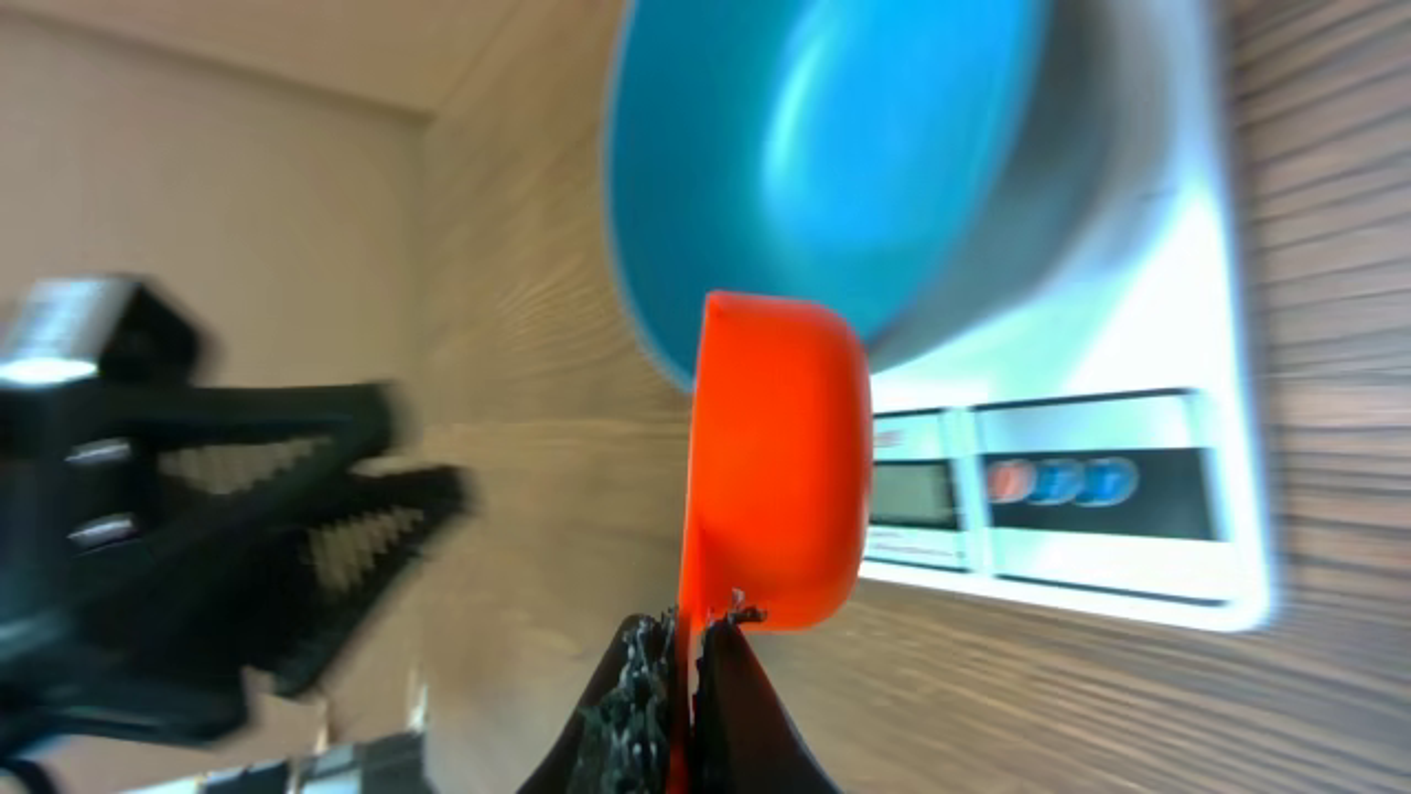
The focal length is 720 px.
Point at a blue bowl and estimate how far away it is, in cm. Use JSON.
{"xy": [821, 113], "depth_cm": 25.3}
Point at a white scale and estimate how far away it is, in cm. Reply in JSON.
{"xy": [1070, 497], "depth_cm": 20.4}
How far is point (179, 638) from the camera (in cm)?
18.1
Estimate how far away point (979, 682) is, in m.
0.247
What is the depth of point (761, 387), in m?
0.108
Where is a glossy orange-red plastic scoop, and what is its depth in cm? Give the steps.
Position in the image: (781, 417)
Opposite edges: (766, 629), (792, 300)
Size in pixels = sqrt((792 - 766)^2 + (629 - 300)^2) = 330 px
Actual size: about 5.2 cm
Distance from the camera = focal length * actual size / size in pixels = 720 * 5.2 / 330 = 11.3 cm
